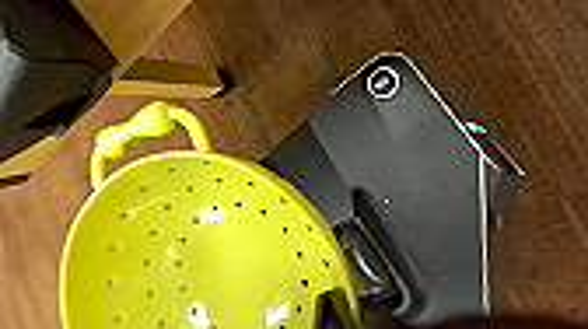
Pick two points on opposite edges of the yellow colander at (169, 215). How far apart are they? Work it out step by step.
Actual size ≈ 11.2 cm
Endpoints: (78, 215), (320, 215)
Size in the image = 320 - 78 = 242 px
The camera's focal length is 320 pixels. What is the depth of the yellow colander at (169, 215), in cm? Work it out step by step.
Distance = focal length · actual size / size in the image = 320 · 11.2 / 242 = 14.8 cm
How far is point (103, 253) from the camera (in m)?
0.153
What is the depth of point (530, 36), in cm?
66.9
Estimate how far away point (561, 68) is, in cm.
65.2
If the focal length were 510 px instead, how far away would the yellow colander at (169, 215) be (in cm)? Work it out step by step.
Distance = focal length · actual size / size in the image = 510 · 11.2 / 242 = 23.6 cm
